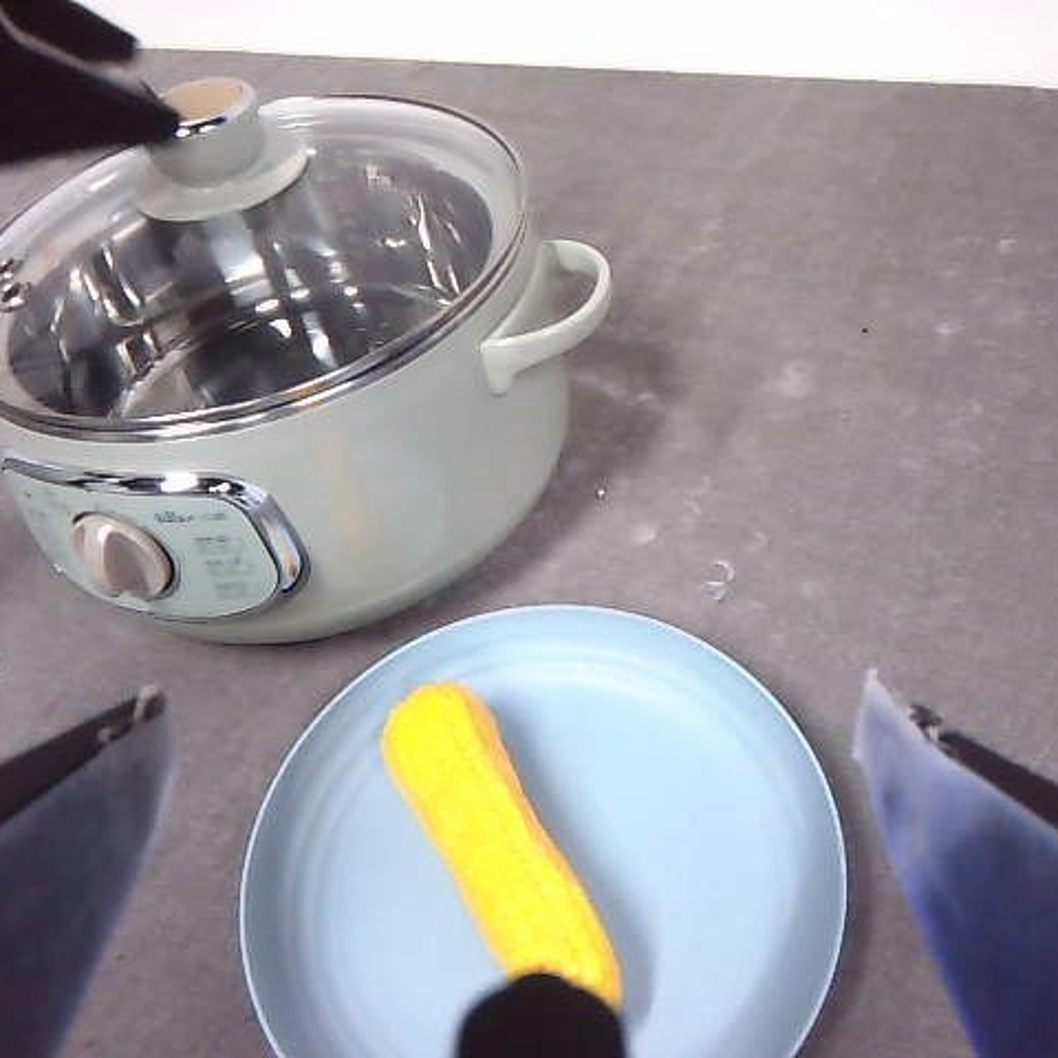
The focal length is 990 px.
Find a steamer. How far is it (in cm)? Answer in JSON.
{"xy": [351, 499], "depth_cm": 35.7}
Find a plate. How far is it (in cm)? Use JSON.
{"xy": [726, 794], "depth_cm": 35.7}
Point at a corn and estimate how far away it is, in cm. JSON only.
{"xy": [497, 840], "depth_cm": 32.8}
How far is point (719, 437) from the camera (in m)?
0.488
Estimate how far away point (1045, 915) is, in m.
0.078
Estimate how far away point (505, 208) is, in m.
0.400
